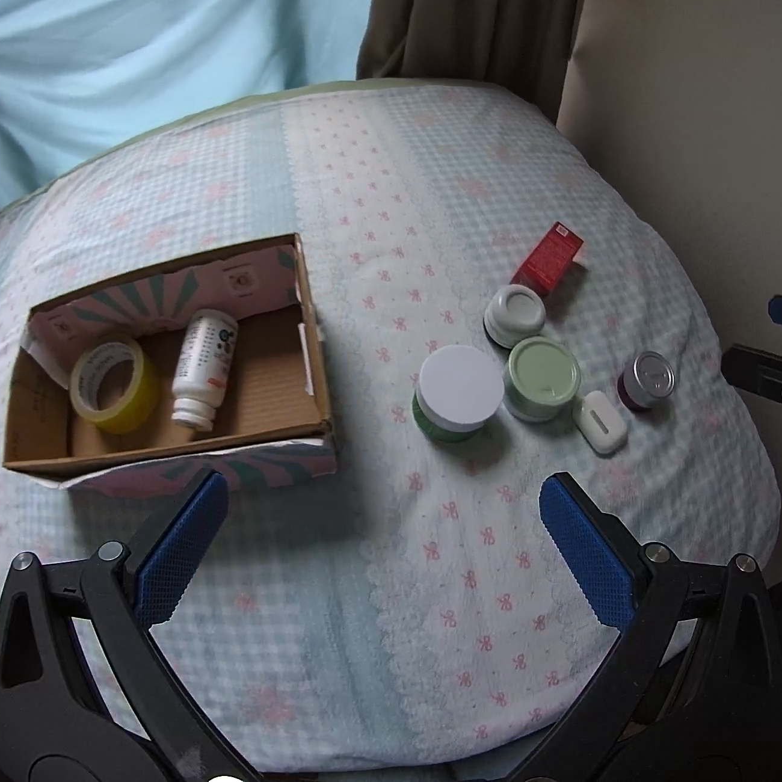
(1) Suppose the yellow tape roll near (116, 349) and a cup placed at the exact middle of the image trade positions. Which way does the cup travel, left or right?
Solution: left
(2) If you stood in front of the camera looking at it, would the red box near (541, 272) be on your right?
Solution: no
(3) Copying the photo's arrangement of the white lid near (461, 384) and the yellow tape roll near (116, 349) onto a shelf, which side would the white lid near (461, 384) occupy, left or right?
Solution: right
